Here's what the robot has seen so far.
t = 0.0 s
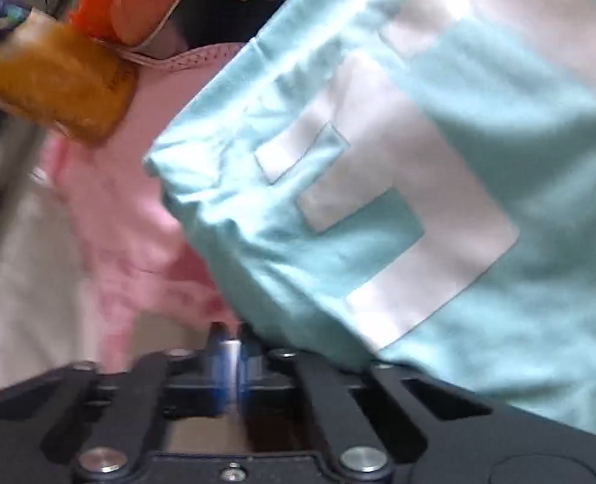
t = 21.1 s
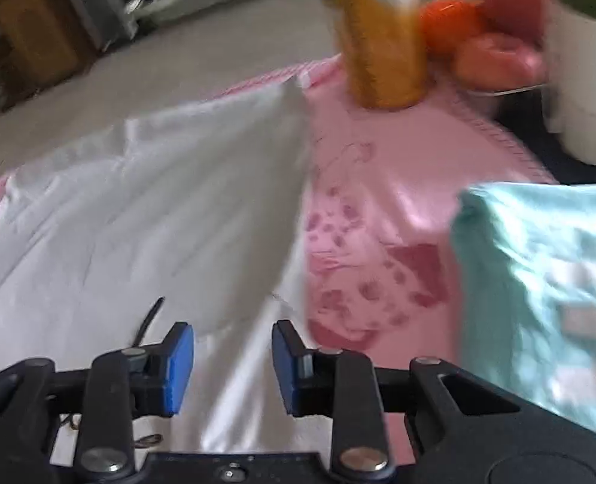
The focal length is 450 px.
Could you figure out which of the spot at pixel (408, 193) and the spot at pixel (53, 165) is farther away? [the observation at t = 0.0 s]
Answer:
the spot at pixel (53, 165)
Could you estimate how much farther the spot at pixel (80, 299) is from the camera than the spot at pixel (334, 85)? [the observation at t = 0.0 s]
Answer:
6.4 inches
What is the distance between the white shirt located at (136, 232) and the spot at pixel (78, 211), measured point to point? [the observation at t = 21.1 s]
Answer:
4.1 inches
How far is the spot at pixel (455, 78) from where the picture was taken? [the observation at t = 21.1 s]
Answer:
14.6 inches
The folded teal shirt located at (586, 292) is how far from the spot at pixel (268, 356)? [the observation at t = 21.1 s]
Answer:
7.3 inches
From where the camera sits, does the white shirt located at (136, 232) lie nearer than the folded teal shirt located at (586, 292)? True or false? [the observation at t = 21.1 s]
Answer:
false
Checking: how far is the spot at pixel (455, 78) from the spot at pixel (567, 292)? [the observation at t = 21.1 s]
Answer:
9.7 inches
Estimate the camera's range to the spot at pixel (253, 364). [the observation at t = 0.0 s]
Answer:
4.1 inches
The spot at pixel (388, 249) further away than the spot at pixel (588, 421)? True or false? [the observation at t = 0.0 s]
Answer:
true
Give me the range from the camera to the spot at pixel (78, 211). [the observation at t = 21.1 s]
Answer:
17.2 inches
